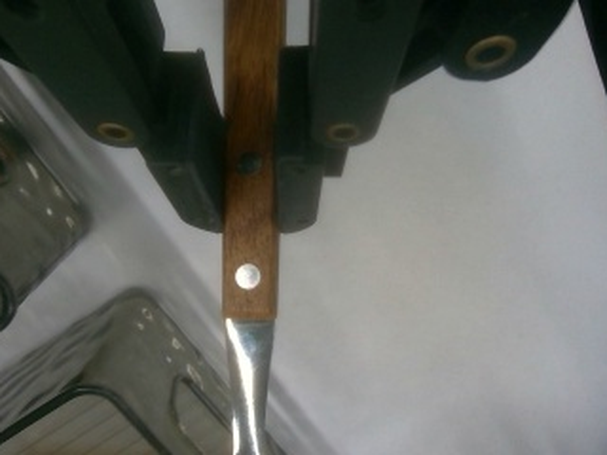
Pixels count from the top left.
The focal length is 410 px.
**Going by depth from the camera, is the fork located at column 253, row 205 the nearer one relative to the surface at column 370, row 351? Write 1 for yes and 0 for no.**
1

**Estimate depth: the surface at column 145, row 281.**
0.193 meters

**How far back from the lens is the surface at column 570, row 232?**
0.228 meters

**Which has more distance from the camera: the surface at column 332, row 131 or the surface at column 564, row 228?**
The surface at column 564, row 228

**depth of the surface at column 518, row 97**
0.201 meters

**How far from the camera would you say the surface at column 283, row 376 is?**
0.221 meters

